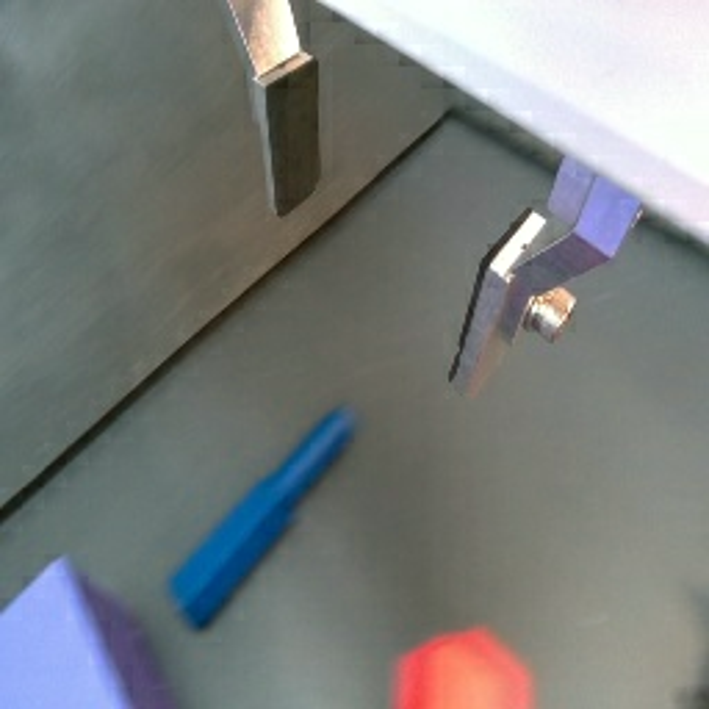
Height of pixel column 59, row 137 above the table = 3.4 in
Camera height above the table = 8.1 in
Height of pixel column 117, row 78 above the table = 3.7 in
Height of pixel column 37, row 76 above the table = 4.1 in
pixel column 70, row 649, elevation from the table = 2.2 in
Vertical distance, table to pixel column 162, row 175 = 2.4 in
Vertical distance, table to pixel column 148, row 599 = 0.0 in
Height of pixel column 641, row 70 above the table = 6.9 in
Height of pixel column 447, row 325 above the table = 0.0 in
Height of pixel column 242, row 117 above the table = 2.4 in
